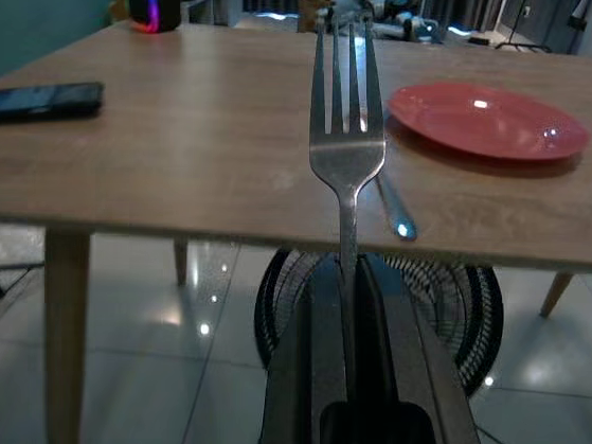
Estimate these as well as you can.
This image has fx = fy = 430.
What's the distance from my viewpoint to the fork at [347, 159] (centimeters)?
approximately 12.4 centimeters

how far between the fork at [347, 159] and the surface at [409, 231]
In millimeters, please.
approximately 175 millimeters

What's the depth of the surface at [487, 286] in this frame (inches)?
approximately 22.2 inches

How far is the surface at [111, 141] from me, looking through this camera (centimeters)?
approximately 38.1 centimeters

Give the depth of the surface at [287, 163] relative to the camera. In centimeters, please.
approximately 36.6 centimeters

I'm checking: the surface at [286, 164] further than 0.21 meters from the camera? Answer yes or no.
yes

